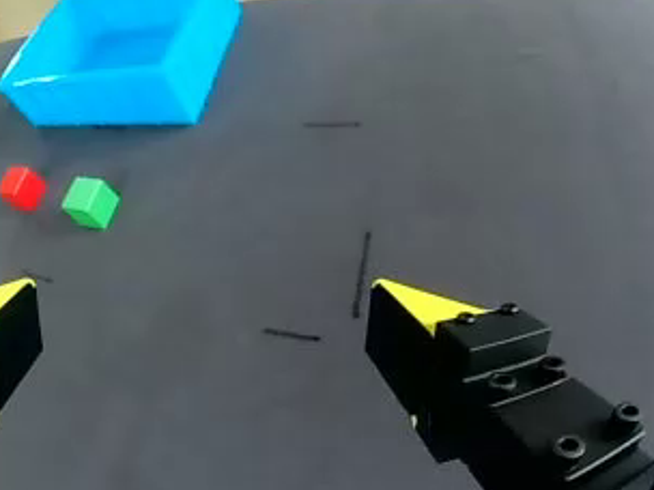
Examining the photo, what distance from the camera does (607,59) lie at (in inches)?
12.39

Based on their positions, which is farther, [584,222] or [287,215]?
[287,215]

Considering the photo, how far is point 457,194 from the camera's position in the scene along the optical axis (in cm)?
29.7

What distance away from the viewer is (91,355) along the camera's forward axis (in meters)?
0.29

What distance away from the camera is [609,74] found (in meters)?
0.31

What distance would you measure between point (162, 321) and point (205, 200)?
99mm

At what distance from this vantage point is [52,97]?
35.7 cm

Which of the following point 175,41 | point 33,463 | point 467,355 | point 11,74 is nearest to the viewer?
point 467,355

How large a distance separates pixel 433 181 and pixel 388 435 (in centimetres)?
16.6

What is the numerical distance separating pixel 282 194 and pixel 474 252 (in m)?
0.14

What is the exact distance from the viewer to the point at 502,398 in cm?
7.4

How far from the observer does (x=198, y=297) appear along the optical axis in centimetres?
30.0

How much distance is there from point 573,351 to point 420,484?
4.33 inches

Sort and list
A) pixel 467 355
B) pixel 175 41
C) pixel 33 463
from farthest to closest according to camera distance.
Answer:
1. pixel 175 41
2. pixel 33 463
3. pixel 467 355

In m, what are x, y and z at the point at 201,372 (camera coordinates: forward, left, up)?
(0.275, 0.074, -0.084)

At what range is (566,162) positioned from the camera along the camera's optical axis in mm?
288

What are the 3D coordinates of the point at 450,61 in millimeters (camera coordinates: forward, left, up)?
(349, -109, 145)

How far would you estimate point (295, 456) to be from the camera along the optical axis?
0.24m

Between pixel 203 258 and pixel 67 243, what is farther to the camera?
pixel 67 243

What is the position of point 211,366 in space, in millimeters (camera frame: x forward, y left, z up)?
(276, 68, -79)

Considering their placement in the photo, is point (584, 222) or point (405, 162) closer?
point (584, 222)

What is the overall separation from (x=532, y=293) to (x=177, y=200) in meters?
0.26

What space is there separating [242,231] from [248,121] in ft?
0.34
